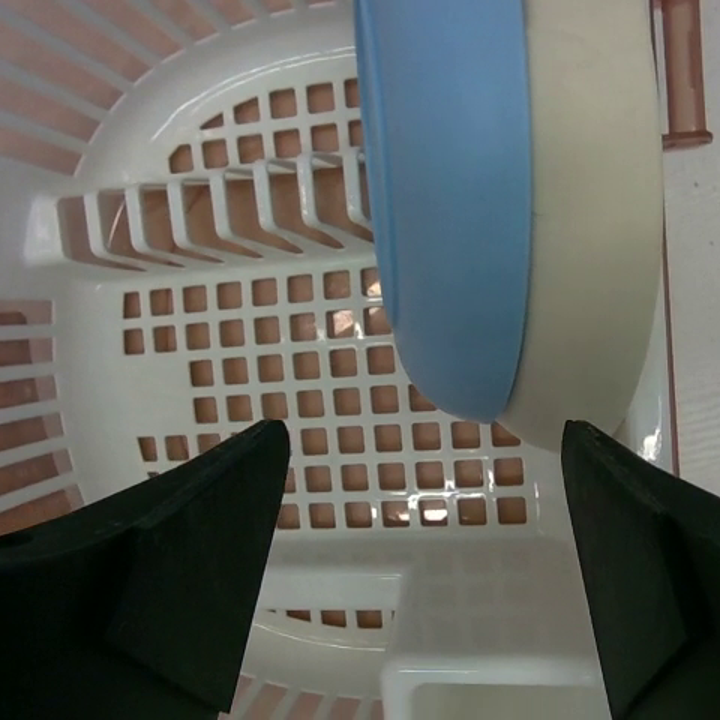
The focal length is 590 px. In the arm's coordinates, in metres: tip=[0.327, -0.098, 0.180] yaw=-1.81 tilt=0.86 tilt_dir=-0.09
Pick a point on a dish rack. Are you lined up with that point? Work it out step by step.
Dish rack: at (173, 288)
Going straight down, the gripper lands at: (490, 386)
Error right in the picture ≈ -0.184 m
Error up in the picture ≈ 0.057 m
Picture right, in the arm's axes = (cos(yaw), sin(yaw)) = (cos(-1.81), sin(-1.81)) = (-0.237, -0.972)
Picture up, in the arm's axes = (-sin(yaw), cos(yaw)) = (0.972, -0.237)
Move = error right * picture right + error up * picture up = -0.184 * (-0.237, -0.972) + 0.057 * (0.972, -0.237) = (0.099, 0.165) m
Target = tip + move = (0.327, -0.098) + (0.099, 0.165) = (0.426, 0.067) m
Distance to move = sqrt(0.099^2 + 0.165^2) = 0.192 m
Lined up (within 0.02 m)? 0.192 >= 0.02, so no
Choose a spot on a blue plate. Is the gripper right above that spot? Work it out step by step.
Blue plate: at (443, 66)
Going straight down, the gripper lands at: (490, 386)
Error right in the picture ≈ 0.010 m, ignoring height (the point only appears left of the landing spot because of the viewpoint)
Error up in the picture ≈ 0.081 m
Picture right, in the arm's axes = (cos(yaw), sin(yaw)) = (cos(-1.81), sin(-1.81)) = (-0.237, -0.972)
Picture up, in the arm's axes = (-sin(yaw), cos(yaw)) = (0.972, -0.237)
Move = error right * picture right + error up * picture up = 0.010 * (-0.237, -0.972) + 0.081 * (0.972, -0.237) = (0.076, -0.029) m
Target = tip + move = (0.327, -0.098) + (0.076, -0.029) = (0.403, -0.127) m
Distance to move = sqrt(0.076^2 + (-0.029)^2) = 0.081 m
Lined up (within 0.02 m)? 0.081 >= 0.02, so no
